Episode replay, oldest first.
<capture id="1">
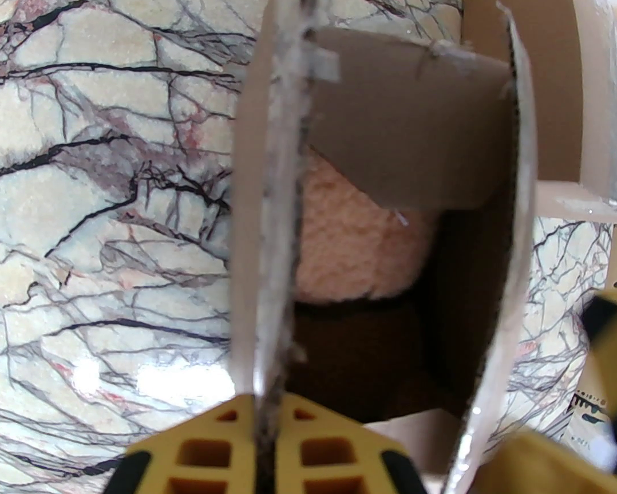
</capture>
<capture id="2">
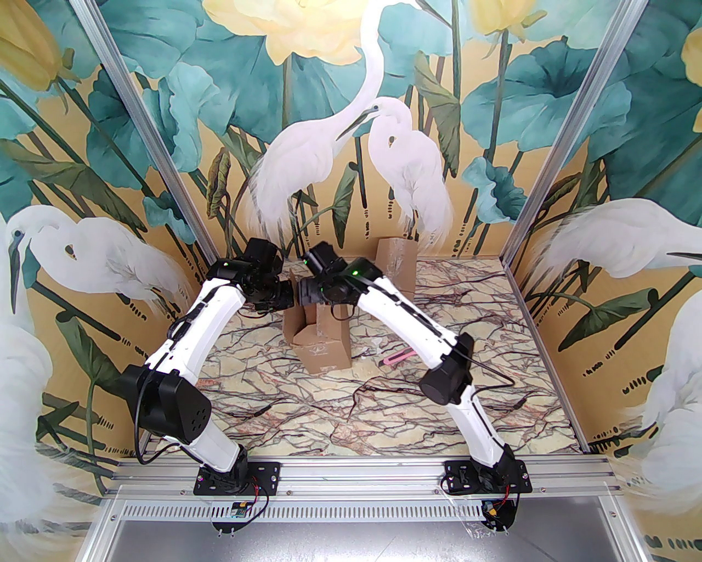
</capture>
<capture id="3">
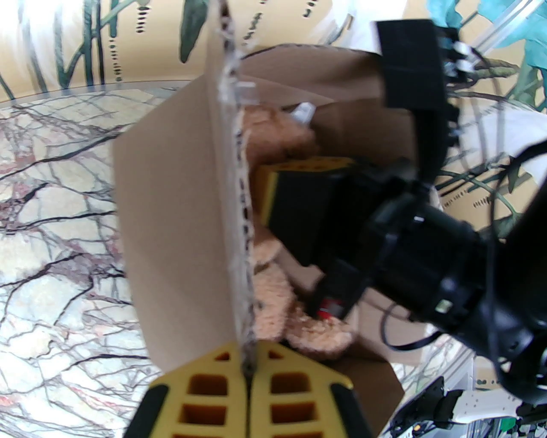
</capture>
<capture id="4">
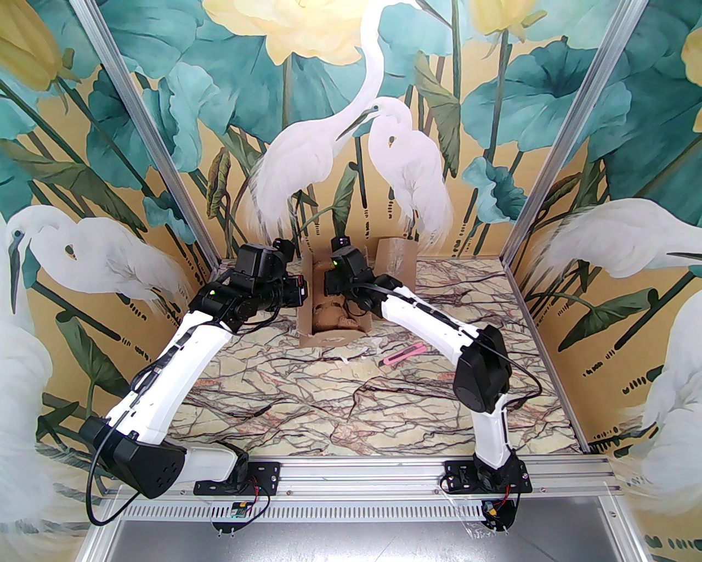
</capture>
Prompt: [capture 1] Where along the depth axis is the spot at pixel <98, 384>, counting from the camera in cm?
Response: From where the picture was taken, the spot at pixel <98, 384> is about 26.7 centimeters away.

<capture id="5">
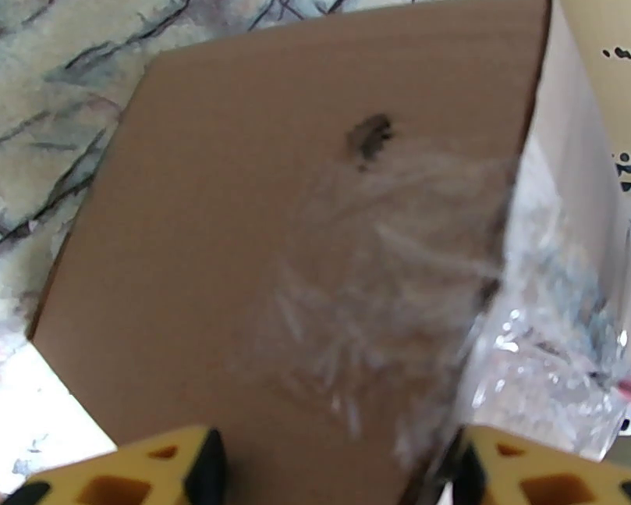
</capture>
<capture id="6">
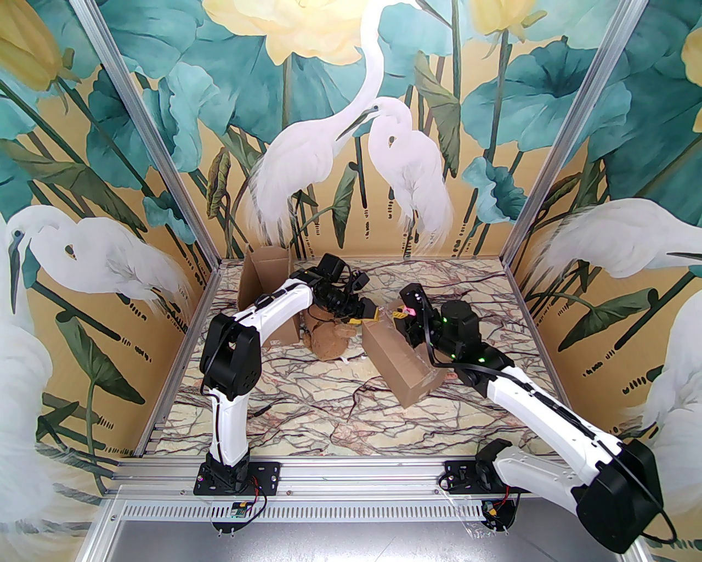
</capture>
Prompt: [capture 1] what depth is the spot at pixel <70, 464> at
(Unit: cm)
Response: The camera's distance to the spot at pixel <70, 464> comes out to 26.4 centimeters.

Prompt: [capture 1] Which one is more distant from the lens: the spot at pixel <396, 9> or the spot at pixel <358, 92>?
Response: Out of the spot at pixel <396, 9> and the spot at pixel <358, 92>, the one further from the camera is the spot at pixel <396, 9>.

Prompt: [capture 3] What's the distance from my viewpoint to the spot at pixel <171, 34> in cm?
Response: The estimated depth of the spot at pixel <171, 34> from the camera is 38.9 centimeters.

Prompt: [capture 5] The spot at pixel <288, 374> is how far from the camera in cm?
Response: The spot at pixel <288, 374> sits 9.4 centimeters from the camera.

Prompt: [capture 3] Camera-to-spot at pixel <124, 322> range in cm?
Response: The distance from the camera to the spot at pixel <124, 322> is 32.8 centimeters.

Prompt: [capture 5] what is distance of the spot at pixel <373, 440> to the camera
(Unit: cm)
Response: The camera sees the spot at pixel <373, 440> at a depth of 8.0 centimeters.

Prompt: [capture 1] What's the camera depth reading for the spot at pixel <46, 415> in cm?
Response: The spot at pixel <46, 415> sits 25.1 centimeters from the camera.

